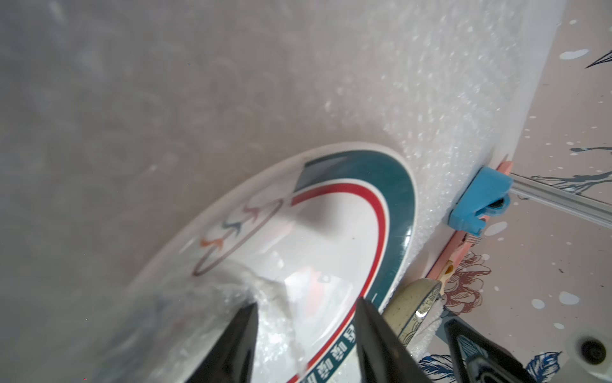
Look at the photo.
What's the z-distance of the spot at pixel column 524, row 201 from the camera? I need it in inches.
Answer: 26.1
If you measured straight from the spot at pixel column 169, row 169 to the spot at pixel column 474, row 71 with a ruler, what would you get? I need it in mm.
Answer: 185
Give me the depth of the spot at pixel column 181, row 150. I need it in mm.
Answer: 50
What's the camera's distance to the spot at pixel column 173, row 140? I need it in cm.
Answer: 4.8
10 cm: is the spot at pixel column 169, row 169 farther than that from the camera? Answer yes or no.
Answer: No
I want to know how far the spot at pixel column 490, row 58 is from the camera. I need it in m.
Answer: 0.149
